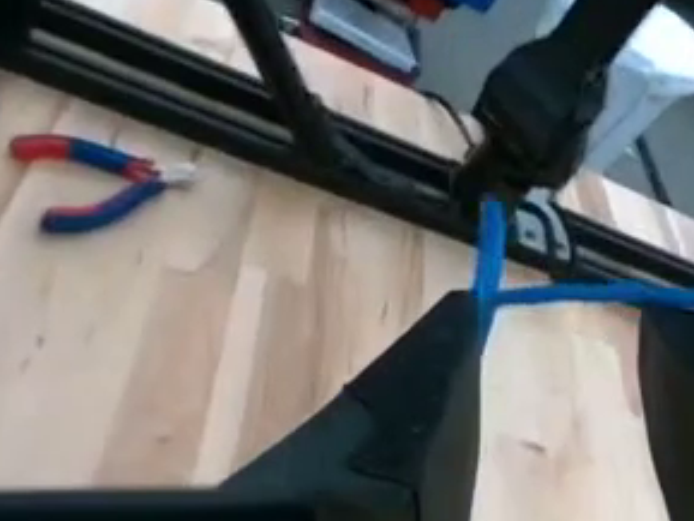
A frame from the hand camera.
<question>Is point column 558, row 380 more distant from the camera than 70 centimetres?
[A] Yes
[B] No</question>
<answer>[B]</answer>
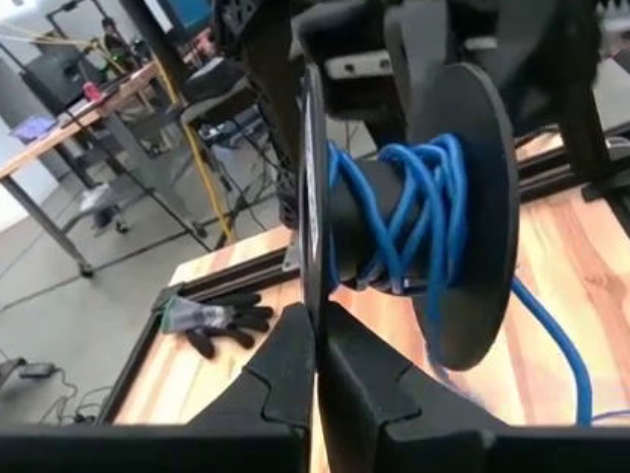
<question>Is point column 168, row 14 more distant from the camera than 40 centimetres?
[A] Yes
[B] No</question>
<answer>[A]</answer>
